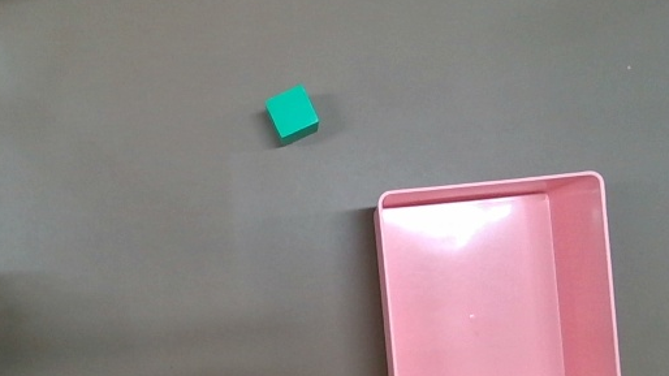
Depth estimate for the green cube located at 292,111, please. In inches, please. 23.4 in
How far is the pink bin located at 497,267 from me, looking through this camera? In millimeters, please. 636 mm
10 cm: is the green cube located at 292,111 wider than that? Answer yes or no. No
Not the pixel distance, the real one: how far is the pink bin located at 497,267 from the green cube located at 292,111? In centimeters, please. 32.3 cm
